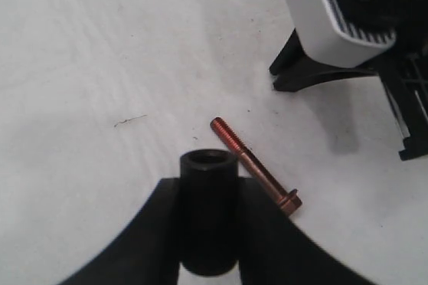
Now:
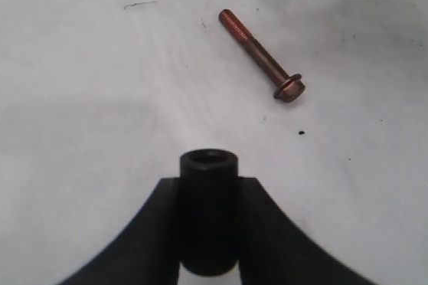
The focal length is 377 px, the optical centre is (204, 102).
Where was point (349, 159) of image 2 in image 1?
hidden
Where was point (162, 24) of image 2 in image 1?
[153, 140]
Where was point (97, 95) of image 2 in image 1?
[88, 230]
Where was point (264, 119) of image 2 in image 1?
hidden
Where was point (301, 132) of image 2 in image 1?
hidden
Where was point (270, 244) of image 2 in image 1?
on the gripper
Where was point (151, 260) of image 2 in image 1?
on the gripper
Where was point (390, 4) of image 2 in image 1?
[380, 93]
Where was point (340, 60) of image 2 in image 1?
[334, 161]
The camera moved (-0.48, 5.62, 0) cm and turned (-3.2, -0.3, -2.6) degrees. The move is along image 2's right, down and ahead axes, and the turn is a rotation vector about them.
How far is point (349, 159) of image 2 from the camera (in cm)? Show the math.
In image 1: hidden, so can't triangulate
Estimated depth ≈ 21.6 cm
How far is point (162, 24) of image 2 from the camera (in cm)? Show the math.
In image 1: (153, 140)
Lens distortion: small
Corrected for the turn = (153, 140) rotated by (3.2, 0.3, 2.6) degrees = (154, 117)
Disparity in y = 117 - 24 = 93 px
Pixels from centre = 117 - 102 = 15 px
Depth = (focal length × move down - pixels from centre × move ahead) / disparity = (377 × 5.62 - 15 × 0) / 93 = (2118.74 - 0) / 93 = 2118.74 / 93 = 22.8 cm
